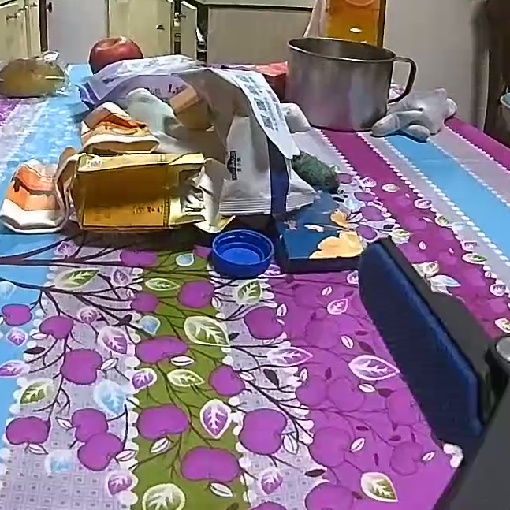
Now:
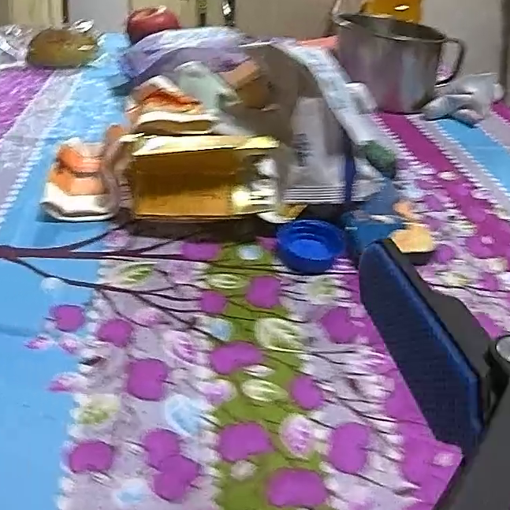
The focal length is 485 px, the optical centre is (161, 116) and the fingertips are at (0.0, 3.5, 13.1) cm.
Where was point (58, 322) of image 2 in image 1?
[7, 319]
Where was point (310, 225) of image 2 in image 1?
[243, 234]
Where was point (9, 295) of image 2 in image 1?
out of view
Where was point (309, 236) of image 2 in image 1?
[241, 244]
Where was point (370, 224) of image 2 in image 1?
[301, 233]
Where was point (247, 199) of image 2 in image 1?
[182, 210]
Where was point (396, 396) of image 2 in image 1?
[309, 387]
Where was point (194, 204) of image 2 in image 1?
[133, 216]
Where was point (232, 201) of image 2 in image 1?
[168, 212]
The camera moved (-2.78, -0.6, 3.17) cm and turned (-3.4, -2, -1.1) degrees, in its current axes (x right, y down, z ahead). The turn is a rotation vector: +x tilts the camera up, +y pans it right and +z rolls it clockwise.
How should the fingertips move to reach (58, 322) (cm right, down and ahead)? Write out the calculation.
Match in image 1: (7, 319)
Lens distortion: too large to triangulate
Depth: about 22.0 cm
Right of the camera: about -5.1 cm
Down from the camera: about 10.2 cm
Offset = (right, down, depth) - fingertips = (-5.1, 10.2, 22.0) - (0.0, 3.5, 13.1) = (-5.1, 6.7, 8.9) cm
Is that point where the fingertips would close? no
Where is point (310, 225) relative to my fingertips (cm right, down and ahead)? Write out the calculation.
Match in image 1: (243, 234)
Lens distortion: too large to triangulate
Depth: about 28.2 cm
Right of the camera: about 9.1 cm
Down from the camera: about 6.7 cm
Offset = (right, down, depth) - fingertips = (9.1, 6.7, 28.2) - (0.0, 3.5, 13.1) = (9.1, 3.2, 15.1) cm
Is that point where the fingertips would close? no
